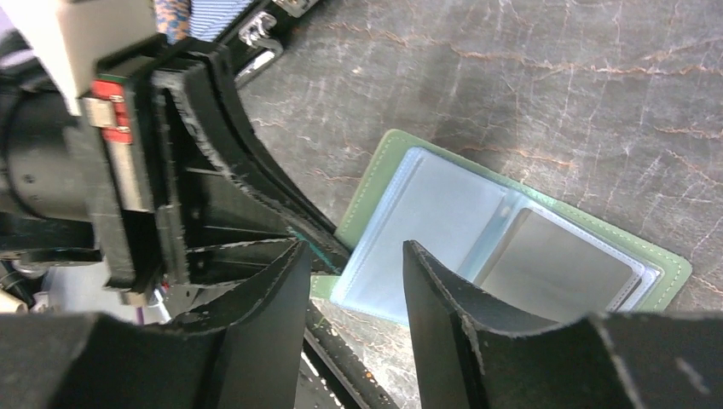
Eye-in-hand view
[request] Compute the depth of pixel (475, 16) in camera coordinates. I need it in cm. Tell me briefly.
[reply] Seen from the camera, pixel (475, 16) lies at a depth of 22 cm.
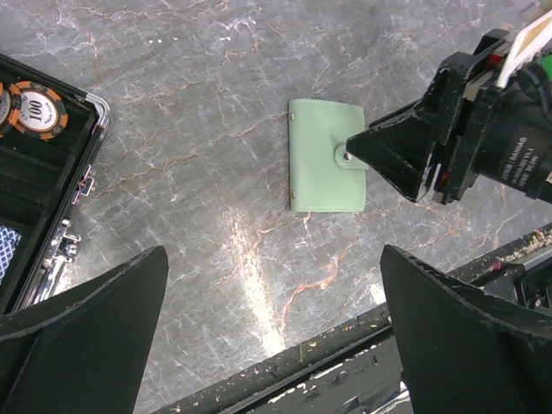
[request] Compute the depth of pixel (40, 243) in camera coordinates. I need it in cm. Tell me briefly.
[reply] Seen from the camera, pixel (40, 243) lies at a depth of 24 cm.
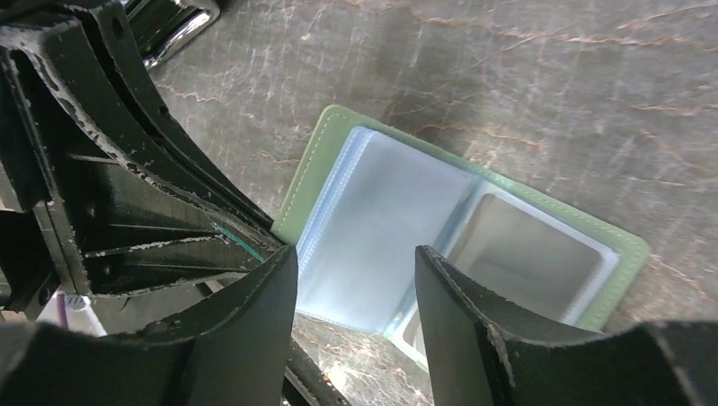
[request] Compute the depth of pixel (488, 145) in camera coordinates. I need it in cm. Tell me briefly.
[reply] Seen from the camera, pixel (488, 145) lies at a depth of 19 cm.
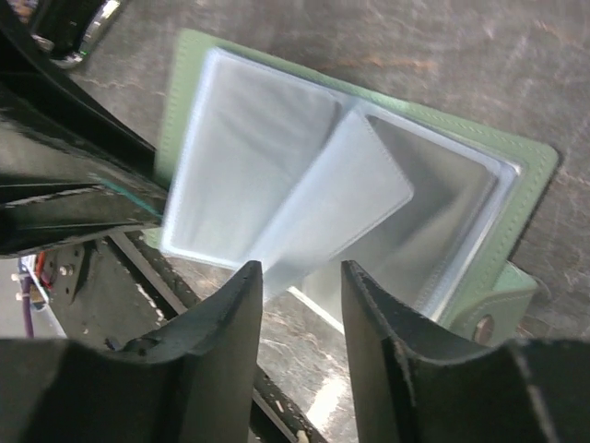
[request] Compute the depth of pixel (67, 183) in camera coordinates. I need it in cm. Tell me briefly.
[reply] Seen from the camera, pixel (67, 183) lies at a depth of 16 cm.
